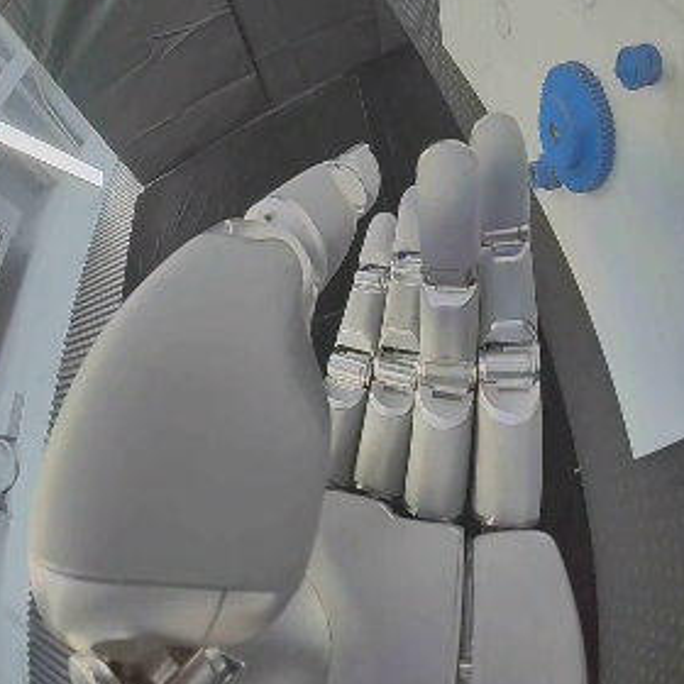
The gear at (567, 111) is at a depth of 0.145 metres.
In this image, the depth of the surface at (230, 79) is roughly 1.020 metres.
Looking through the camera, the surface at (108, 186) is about 1.439 metres away.
